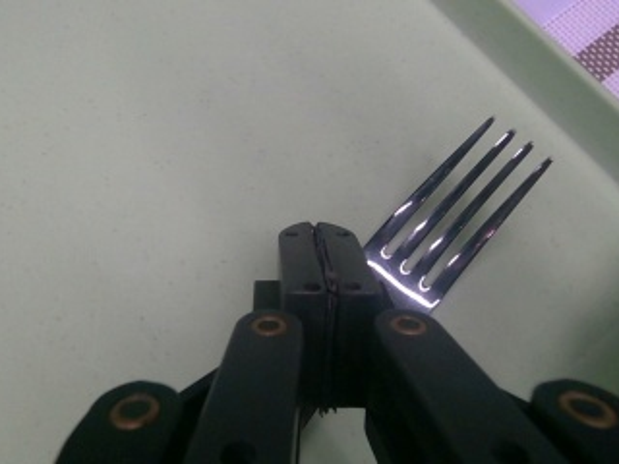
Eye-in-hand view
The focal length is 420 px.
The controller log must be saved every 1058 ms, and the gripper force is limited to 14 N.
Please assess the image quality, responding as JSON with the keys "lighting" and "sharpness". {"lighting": "dim", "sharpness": "slightly soft"}
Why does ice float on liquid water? Ice floats because it is less dense than liquid water.
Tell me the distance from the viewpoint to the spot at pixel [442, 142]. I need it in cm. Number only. 12.8
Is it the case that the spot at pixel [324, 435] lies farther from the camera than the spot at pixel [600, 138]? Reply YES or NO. NO.
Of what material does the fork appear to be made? Shiny metal
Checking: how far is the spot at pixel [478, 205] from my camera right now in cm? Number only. 12.0
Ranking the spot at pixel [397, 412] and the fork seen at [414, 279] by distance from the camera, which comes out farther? fork seen at [414, 279]
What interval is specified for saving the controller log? 1058 ms
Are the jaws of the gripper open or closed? The jaws of the gripper are closed or very nearly closed.
